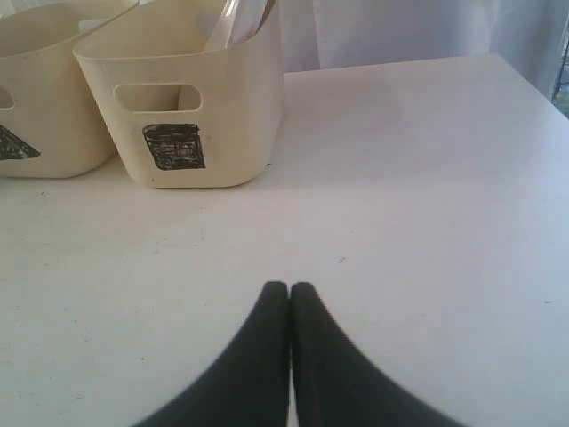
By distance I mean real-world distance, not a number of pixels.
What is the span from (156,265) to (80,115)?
8.53 inches

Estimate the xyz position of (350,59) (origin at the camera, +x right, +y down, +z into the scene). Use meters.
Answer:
(0.111, -0.228, 0.725)

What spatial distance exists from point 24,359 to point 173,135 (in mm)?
217

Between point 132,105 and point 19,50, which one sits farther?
point 19,50

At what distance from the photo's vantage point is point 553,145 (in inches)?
17.58

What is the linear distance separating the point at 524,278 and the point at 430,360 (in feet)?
0.33

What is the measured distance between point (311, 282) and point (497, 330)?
12.6cm

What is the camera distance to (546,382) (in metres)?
0.25

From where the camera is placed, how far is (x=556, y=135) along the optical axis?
1.510 ft

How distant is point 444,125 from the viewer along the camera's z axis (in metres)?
0.51

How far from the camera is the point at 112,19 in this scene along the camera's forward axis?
484 millimetres

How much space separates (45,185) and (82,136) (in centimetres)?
7.1

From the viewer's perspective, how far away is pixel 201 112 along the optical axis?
0.40 m

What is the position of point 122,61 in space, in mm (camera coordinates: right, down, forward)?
(-135, -114, 371)

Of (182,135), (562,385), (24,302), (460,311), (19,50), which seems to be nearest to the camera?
(562,385)

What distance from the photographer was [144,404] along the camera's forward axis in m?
0.27

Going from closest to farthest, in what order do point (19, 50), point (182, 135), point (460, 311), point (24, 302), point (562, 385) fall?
point (562, 385)
point (460, 311)
point (24, 302)
point (182, 135)
point (19, 50)

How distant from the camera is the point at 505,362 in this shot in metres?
0.26

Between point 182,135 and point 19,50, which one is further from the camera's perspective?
point 19,50

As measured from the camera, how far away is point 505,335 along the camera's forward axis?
0.28 m

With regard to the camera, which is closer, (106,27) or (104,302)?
(104,302)

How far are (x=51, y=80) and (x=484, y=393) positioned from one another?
1.482 feet

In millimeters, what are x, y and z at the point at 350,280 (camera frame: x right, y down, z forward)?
(50, 62, 326)
